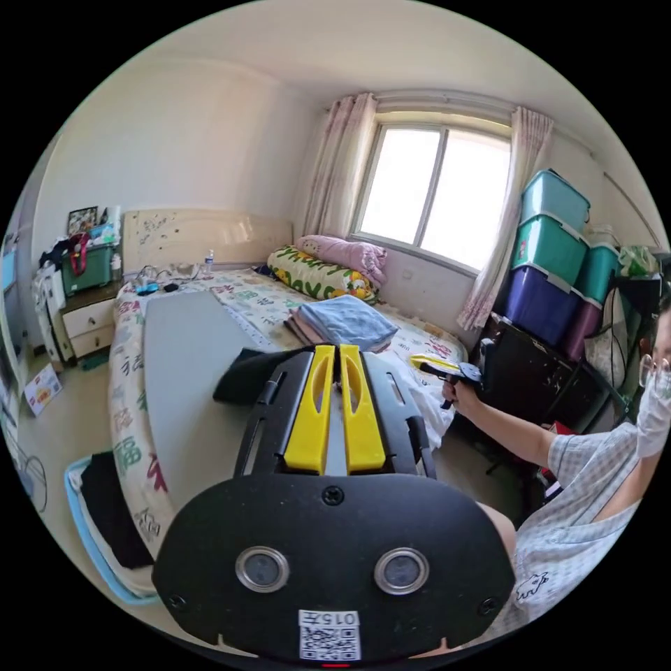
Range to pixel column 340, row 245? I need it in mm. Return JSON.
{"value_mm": 1734}
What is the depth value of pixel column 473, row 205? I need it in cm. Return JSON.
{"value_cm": 140.5}
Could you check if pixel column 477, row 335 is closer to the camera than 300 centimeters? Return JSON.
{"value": true}
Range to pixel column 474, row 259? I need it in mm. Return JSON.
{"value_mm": 1583}
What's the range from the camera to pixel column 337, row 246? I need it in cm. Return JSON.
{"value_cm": 174.5}
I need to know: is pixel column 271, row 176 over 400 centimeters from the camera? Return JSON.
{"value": false}
